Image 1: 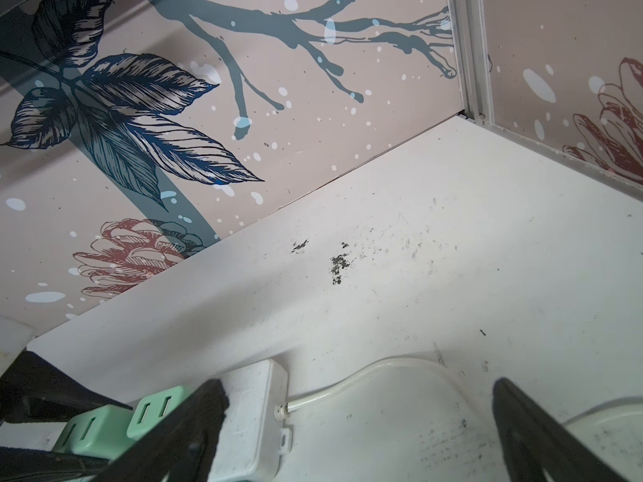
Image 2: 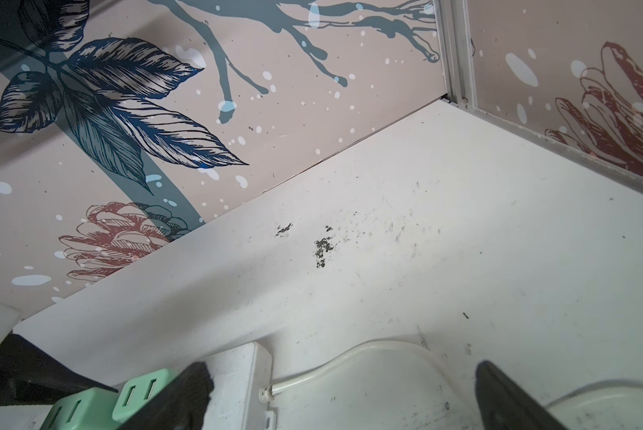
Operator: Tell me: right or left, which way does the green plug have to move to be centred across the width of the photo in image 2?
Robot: right
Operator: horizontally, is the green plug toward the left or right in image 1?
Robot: left
